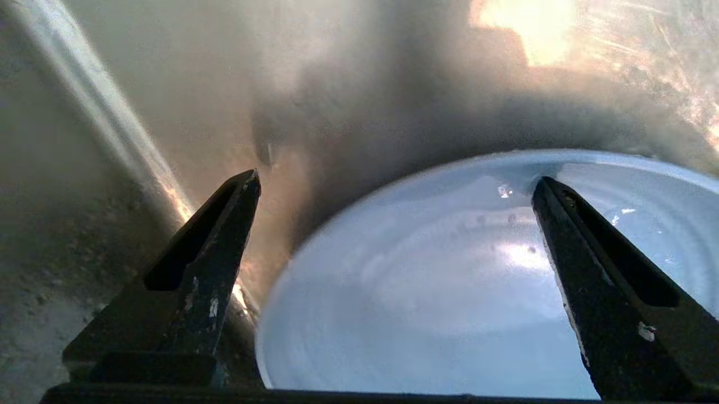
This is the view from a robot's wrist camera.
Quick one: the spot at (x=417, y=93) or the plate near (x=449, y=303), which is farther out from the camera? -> plate near (x=449, y=303)
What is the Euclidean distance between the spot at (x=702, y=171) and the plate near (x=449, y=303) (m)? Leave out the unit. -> 0.096
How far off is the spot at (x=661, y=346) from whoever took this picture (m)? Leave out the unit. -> 0.068
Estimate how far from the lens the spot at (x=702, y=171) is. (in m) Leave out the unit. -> 0.116
